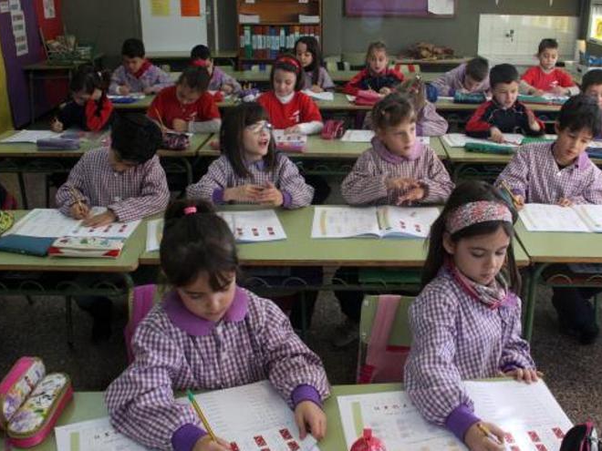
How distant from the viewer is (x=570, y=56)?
799 cm

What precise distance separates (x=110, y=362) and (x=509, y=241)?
1898 mm

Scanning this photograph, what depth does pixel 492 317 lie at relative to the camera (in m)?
1.66

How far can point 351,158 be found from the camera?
3.71 metres

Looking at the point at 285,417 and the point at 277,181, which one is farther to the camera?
the point at 277,181

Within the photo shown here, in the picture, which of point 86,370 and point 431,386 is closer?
point 431,386

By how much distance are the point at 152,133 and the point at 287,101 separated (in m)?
1.75

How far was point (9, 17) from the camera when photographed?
273 inches

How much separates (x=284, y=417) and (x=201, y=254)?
385 mm

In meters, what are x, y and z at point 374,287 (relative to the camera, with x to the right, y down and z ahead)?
(0.27, 0.23, 2.44)

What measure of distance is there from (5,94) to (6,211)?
4584 millimetres

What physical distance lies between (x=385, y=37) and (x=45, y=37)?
13.0 ft

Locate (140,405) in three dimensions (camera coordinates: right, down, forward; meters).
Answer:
(-0.33, 0.37, 1.36)

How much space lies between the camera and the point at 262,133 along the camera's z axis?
2762mm

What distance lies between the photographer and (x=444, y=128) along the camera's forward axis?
415 centimetres

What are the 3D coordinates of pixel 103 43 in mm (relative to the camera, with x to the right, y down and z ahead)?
(-2390, -2210, 8182)

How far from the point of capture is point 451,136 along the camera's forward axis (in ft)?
13.3

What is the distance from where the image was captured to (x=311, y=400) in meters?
1.41

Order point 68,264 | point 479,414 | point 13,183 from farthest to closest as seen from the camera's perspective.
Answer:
1. point 13,183
2. point 68,264
3. point 479,414

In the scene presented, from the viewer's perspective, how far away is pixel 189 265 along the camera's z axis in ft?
4.65

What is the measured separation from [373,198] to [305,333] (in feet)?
2.00

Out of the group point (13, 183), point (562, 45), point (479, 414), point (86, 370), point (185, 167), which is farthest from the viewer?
point (562, 45)

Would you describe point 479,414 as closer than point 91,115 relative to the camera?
Yes
